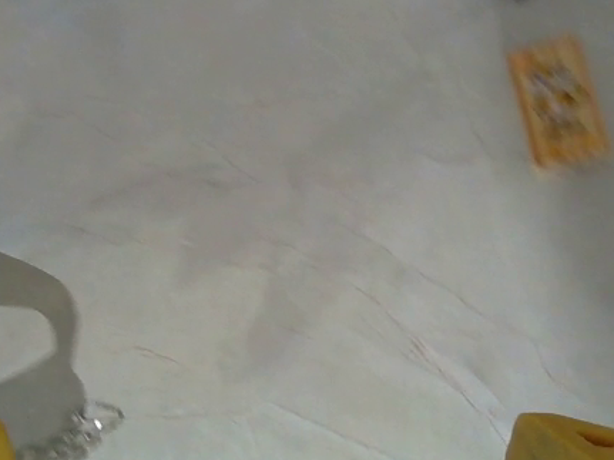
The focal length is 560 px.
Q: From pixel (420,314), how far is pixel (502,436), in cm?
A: 6.1 cm
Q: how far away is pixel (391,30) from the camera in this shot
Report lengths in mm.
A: 317 mm
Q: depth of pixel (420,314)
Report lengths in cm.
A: 26.7 cm
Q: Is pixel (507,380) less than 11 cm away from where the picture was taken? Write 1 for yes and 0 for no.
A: 0
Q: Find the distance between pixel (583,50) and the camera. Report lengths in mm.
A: 273 mm
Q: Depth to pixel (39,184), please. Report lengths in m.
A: 0.400 m
